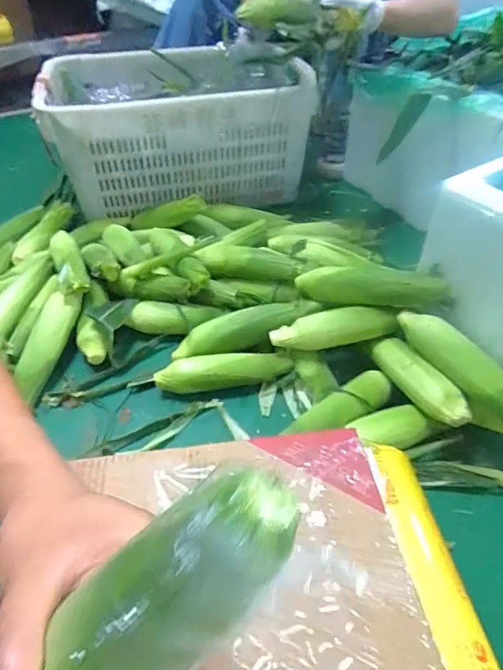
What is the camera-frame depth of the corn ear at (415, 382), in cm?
63.6
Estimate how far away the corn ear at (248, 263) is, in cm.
81.5
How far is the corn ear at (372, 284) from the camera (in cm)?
69.0
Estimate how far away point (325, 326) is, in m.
0.671
